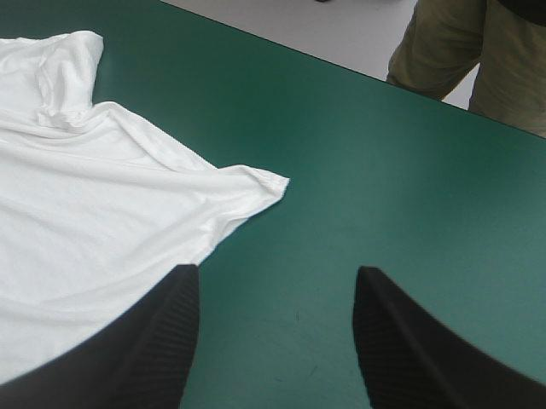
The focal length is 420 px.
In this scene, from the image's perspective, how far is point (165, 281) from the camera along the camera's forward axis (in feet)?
0.35

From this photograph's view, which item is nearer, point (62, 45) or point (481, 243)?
point (481, 243)

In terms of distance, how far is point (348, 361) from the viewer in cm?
43.5

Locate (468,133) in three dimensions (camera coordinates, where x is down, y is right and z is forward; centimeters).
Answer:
(-6.9, 26.6, 57.4)

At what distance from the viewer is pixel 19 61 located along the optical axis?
63.5 centimetres

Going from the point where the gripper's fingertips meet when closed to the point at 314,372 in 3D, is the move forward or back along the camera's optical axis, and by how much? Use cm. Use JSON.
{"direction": "forward", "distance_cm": 30.9}

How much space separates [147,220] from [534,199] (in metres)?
0.47

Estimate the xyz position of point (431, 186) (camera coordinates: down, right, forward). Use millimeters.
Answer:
(2, 201, 535)

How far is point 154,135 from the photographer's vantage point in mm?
581

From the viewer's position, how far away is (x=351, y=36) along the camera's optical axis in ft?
5.68

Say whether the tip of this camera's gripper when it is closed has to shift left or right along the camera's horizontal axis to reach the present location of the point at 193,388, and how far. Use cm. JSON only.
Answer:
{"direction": "left", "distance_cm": 8.0}

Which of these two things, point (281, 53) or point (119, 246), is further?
point (281, 53)

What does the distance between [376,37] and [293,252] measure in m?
1.46

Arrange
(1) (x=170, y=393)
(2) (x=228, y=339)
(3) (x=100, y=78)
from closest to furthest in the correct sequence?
(1) (x=170, y=393)
(2) (x=228, y=339)
(3) (x=100, y=78)

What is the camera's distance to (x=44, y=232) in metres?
0.51

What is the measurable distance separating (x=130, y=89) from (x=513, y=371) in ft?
2.09

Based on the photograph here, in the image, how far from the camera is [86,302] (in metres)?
0.47

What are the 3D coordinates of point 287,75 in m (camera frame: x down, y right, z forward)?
(-0.166, 0.023, 0.638)

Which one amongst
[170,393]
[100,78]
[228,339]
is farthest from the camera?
[100,78]

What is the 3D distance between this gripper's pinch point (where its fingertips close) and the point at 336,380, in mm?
352

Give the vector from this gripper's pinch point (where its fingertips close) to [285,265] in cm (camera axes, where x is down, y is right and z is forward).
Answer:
(6.2, 1.4, 36.5)

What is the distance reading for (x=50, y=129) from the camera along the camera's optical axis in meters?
0.58

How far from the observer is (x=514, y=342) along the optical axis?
17.30 inches

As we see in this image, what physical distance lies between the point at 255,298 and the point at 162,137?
257 millimetres

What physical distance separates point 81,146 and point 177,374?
0.53m

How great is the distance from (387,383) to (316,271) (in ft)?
1.30

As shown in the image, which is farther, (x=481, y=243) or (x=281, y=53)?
(x=281, y=53)
